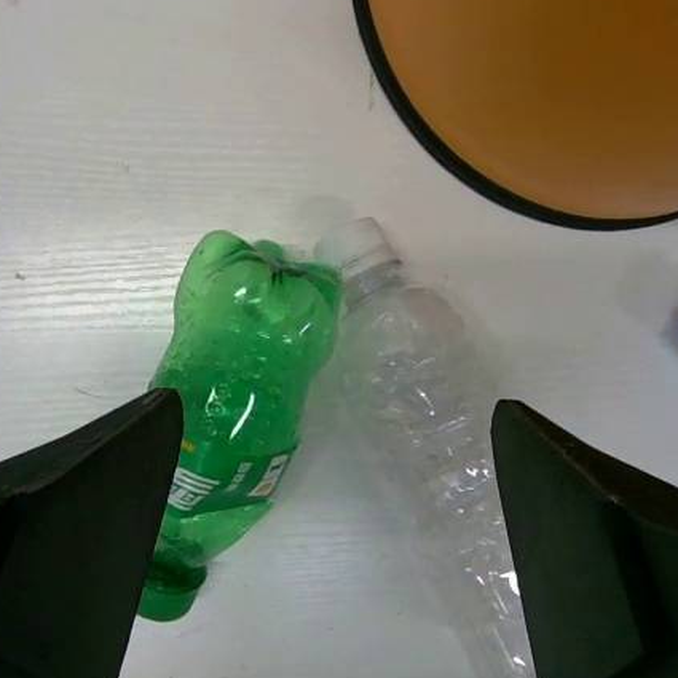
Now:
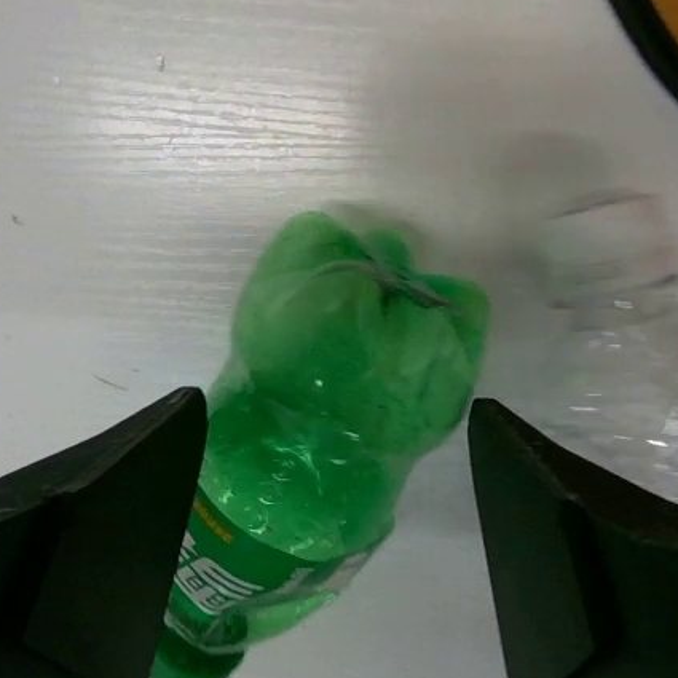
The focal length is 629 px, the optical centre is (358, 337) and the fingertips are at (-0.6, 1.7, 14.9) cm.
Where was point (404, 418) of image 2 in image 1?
[297, 348]
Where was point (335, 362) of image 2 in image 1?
[250, 319]
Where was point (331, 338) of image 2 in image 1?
[246, 305]
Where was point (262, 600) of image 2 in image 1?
[220, 499]
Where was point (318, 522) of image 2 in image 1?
[251, 427]
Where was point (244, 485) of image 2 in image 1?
[202, 406]
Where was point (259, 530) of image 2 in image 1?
[212, 439]
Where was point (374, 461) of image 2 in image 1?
[283, 381]
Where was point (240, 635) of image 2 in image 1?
[205, 551]
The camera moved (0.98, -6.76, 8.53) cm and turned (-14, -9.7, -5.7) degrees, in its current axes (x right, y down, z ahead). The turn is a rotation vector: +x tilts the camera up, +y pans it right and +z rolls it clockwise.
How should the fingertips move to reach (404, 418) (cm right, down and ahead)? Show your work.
Same point in image 1: (297, 348)
Lens distortion: small
Without the rotation = (297, 348) rotated by (14, 9.7, 5.7) degrees = (411, 191)
Shift in y = 191 - 418 = -227 px
Pixels from centre = 191 - 337 = -146 px
Depth = (focal length * move down - pixels from centre * move ahead) / shift = (629 * (-6.76) - (-146) * 8.53) / (-227) = (-4252.04 - (-1245.38)) / (-227) = -3006.66 / (-227) = 13.2 cm
Right of the camera = (x - centre x) * depth / focal length = (404 - 358) * 13.2 / 629 = 1.0 cm
Down from the camera = (y - centre y) * depth / focal length = (418 - 337) * 13.2 / 629 = 1.7 cm
From the fingertips = (right, down, depth) - fingertips = (1.0, 1.7, 13.2) - (-0.6, 1.7, 14.9) = (1.6, 0.0, -1.7) cm
Between the fingers? maybe
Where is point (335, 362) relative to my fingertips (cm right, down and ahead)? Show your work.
Same point in image 1: (250, 319)
Lens distortion: small
Without the rotation = (250, 319) rotated by (14, 9.7, 5.7) degrees = (366, 156)
Shift in y = 156 - 362 = -206 px
Pixels from centre = 156 - 337 = -181 px
Depth = (focal length * move down - pixels from centre * move ahead) / shift = (629 * (-6.76) - (-181) * 8.53) / (-206) = (-4252.04 - (-1543.93)) / (-206) = -2708.11 / (-206) = 13.1 cm
Right of the camera = (x - centre x) * depth / focal length = (335 - 358) * 13.1 / 629 = -0.5 cm
Down from the camera = (y - centre y) * depth / focal length = (362 - 337) * 13.1 / 629 = 0.5 cm
From the fingertips = (right, down, depth) - fingertips = (-0.5, 0.5, 13.1) - (-0.6, 1.7, 14.9) = (0.1, -1.2, -1.8) cm
Between the fingers? no
